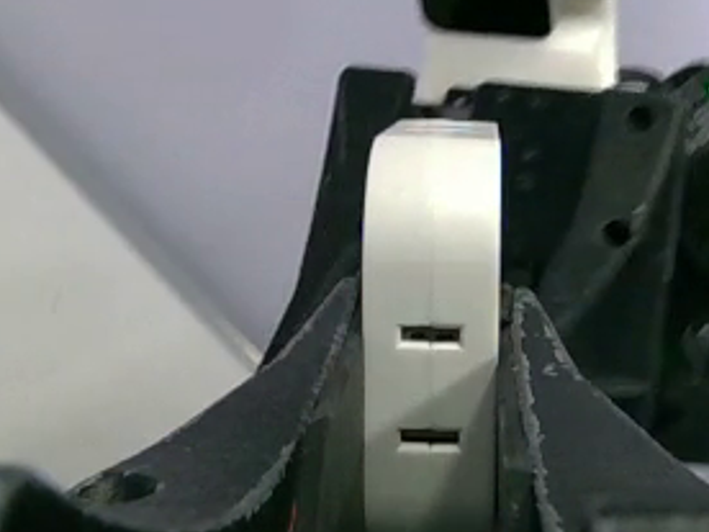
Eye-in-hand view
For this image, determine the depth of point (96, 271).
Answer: About 79.9 cm.
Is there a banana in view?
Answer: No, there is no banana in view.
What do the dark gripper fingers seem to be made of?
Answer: They seem to be made of black plastic.
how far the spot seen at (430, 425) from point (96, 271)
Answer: About 70.8 cm.
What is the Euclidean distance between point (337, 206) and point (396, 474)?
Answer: About 14.6 cm.
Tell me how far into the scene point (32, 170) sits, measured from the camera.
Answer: About 84.1 cm.
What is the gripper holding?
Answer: A white object with two slots
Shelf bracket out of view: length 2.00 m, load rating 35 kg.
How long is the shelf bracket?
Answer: The shelf bracket is 2.00 m long.
